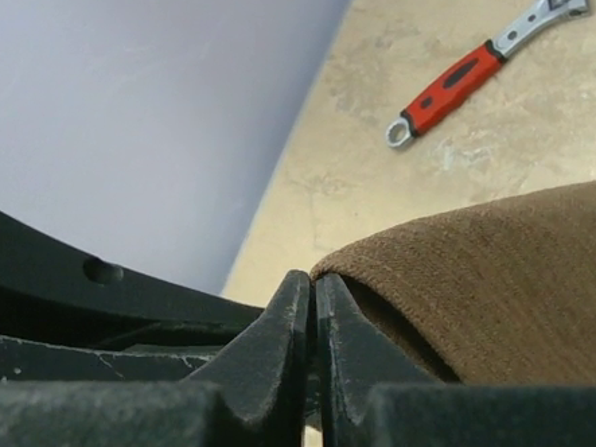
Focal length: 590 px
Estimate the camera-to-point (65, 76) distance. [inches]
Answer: It's about 22.4 in away.
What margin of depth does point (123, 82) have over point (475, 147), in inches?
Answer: 3.5 in farther.
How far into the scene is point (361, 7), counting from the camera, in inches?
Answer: The camera is 26.6 in from point (361, 7).
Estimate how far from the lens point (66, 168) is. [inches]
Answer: That's 23.4 in.
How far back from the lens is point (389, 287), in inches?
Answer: It's about 5.9 in away.
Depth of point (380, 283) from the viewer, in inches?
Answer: About 5.9 in.
